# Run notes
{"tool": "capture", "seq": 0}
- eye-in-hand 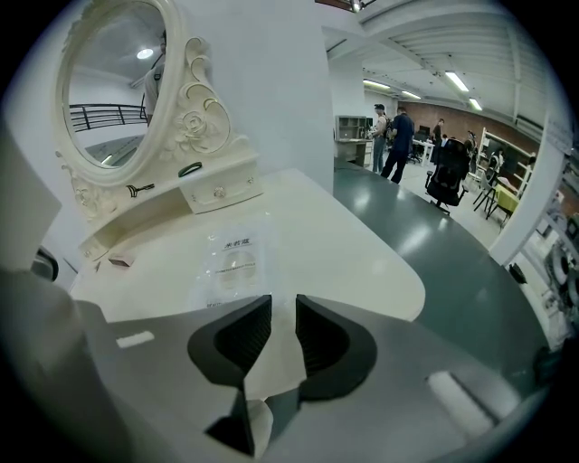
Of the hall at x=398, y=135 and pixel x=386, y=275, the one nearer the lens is pixel x=386, y=275.
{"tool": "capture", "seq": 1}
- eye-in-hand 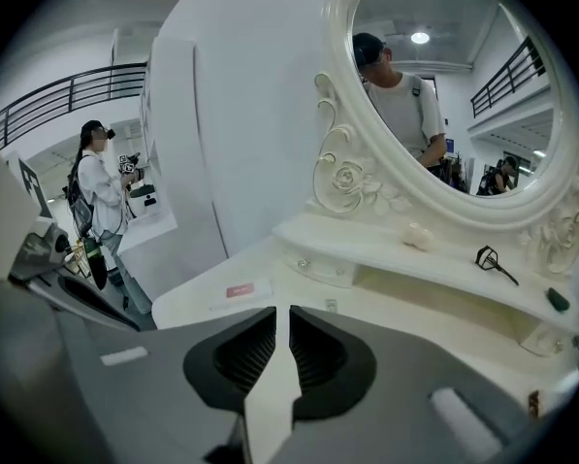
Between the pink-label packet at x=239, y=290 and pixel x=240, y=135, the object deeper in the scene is pixel x=240, y=135.
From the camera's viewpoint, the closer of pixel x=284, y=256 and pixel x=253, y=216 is pixel x=284, y=256.
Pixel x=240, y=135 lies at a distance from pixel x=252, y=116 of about 99 millimetres.
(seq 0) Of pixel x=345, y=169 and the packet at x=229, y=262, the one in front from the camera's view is the packet at x=229, y=262.
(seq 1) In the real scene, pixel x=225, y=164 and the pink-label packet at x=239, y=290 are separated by 594 millimetres, point to point.
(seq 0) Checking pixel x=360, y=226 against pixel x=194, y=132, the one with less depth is pixel x=360, y=226.
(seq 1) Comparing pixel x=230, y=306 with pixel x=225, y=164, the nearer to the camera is pixel x=230, y=306.
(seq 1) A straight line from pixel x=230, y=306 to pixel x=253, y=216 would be 440 millimetres long.
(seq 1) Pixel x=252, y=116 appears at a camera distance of 419 millimetres.
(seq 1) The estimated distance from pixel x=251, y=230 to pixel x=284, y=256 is 379 millimetres.
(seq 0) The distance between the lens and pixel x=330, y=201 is 240 millimetres.
